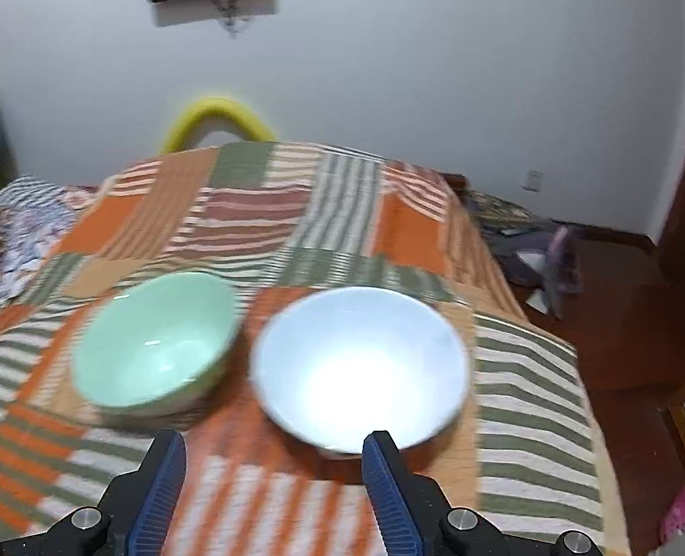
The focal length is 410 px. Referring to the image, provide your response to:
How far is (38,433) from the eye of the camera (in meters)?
0.268

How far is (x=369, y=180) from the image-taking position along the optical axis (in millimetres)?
667

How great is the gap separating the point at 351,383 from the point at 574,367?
0.781 feet

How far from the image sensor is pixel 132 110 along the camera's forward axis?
1.303 meters

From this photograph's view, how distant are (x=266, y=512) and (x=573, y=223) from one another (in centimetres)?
194.7

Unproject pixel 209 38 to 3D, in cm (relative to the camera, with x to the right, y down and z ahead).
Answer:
(-40.9, -85.2, 119.0)

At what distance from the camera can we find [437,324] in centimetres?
30.4

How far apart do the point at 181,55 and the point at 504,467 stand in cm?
148.7

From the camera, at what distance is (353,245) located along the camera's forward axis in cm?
51.3

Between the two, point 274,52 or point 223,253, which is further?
point 274,52

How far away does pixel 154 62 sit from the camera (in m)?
1.209

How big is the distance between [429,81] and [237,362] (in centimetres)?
136.2

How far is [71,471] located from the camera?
235 millimetres

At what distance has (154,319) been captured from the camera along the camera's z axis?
33.9 cm

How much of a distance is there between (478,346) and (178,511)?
270 mm

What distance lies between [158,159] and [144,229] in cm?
19.8

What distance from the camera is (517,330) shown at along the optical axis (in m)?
0.362

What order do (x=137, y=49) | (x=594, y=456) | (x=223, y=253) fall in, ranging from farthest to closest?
1. (x=137, y=49)
2. (x=223, y=253)
3. (x=594, y=456)

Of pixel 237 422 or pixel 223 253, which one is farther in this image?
pixel 223 253

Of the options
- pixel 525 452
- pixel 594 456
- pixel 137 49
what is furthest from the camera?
pixel 137 49

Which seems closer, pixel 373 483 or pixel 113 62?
pixel 373 483

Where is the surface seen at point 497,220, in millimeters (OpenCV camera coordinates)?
(546, -212, 1353)

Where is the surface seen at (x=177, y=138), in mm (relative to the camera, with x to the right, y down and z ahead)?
(-583, -539, 1365)
